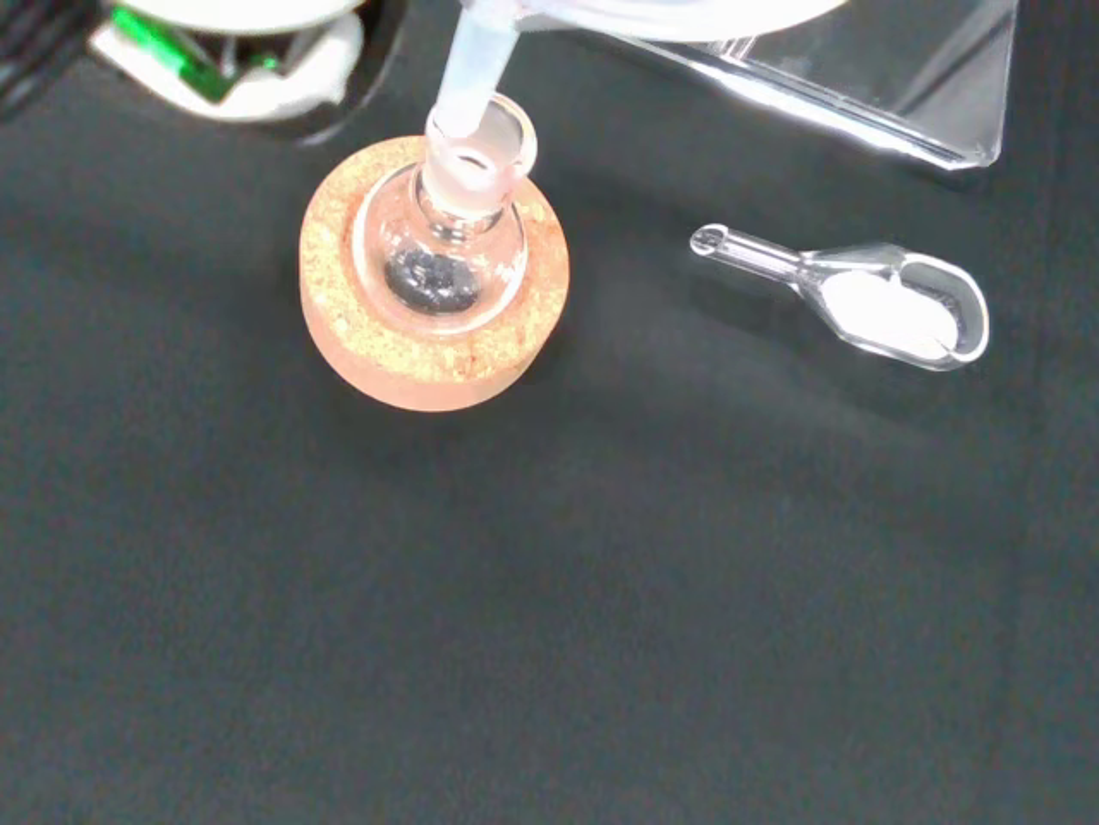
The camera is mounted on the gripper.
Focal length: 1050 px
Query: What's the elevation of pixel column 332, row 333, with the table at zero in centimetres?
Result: 2.5 cm
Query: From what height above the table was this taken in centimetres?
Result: 30.7 cm
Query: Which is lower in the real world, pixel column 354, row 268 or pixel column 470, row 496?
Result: Pixel column 470, row 496
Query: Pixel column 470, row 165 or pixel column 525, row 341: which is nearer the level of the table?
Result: Pixel column 525, row 341
